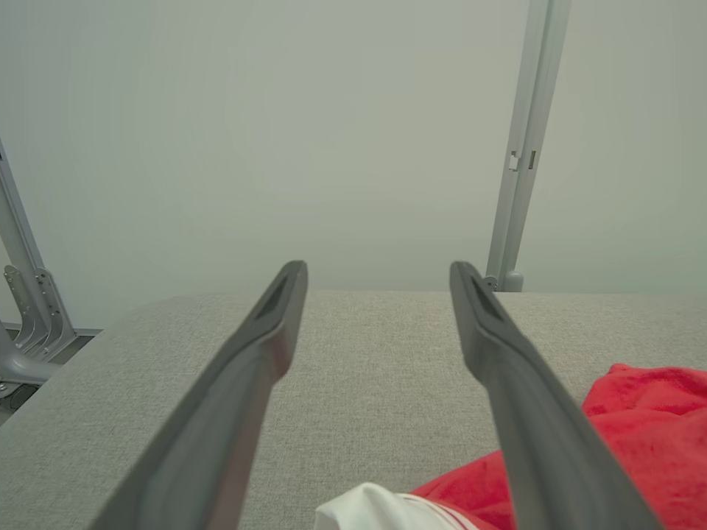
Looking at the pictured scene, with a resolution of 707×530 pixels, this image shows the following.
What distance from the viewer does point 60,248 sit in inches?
30.91

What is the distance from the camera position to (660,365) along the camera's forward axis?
0.322m

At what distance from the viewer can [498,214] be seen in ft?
2.306

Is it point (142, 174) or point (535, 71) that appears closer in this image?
point (535, 71)

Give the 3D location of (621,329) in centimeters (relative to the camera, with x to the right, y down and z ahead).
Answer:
(29.6, 7.1, 37.8)

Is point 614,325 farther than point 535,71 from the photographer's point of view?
No

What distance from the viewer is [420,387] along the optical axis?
306 mm

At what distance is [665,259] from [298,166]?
0.800 meters

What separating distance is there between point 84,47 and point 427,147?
625 millimetres

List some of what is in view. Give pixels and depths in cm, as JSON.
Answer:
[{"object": "pale wall", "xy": [338, 111], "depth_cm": 63.3}]

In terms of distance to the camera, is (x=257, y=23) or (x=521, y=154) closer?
(x=257, y=23)

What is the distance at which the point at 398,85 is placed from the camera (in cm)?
60.8

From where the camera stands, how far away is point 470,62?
0.586 m

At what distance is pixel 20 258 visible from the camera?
792 mm

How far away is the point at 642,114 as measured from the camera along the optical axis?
61.0 cm

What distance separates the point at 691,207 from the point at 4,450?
106.8 cm

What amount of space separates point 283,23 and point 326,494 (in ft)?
2.143

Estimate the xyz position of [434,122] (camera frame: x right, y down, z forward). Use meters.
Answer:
(0.147, -0.258, 0.631)
